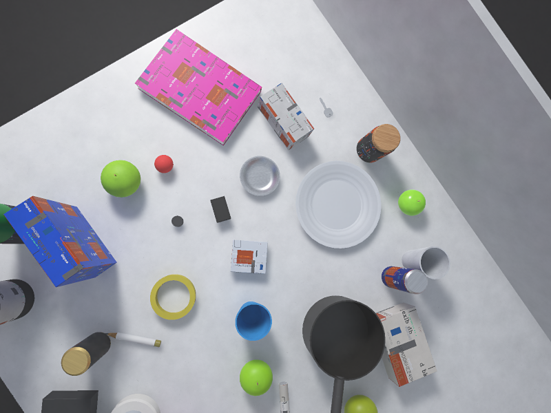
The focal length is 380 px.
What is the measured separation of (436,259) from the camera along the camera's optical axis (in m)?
0.892

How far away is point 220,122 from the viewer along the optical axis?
0.897 metres

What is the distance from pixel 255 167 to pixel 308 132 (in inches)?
6.07

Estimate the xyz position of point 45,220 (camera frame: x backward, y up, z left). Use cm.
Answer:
(-66.8, -2.5, 40.8)

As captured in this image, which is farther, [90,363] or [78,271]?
[90,363]

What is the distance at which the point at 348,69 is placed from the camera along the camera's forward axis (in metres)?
0.985

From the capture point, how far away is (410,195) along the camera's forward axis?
91.5 cm

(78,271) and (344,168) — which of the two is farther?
(344,168)

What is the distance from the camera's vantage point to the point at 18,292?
781 mm

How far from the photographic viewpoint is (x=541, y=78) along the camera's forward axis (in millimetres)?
1974

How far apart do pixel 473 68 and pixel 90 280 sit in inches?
35.45

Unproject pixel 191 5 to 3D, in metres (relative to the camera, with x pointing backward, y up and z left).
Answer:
(-1.778, 0.950, 0.395)

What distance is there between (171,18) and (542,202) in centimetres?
168.1

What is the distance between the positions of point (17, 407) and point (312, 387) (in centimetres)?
134.6

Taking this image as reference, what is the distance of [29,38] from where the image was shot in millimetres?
1670

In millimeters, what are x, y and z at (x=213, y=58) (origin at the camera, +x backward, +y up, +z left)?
(-911, 359, 151)

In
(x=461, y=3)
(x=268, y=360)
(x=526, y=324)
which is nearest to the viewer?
(x=461, y=3)

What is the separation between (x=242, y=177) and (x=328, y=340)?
44.3cm

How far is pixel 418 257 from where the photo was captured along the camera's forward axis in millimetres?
852

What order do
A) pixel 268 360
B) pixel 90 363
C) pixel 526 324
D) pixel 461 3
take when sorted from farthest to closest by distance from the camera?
pixel 526 324 → pixel 268 360 → pixel 90 363 → pixel 461 3

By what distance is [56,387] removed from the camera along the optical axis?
825 millimetres

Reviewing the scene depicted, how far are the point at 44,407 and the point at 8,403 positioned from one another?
3.362 ft
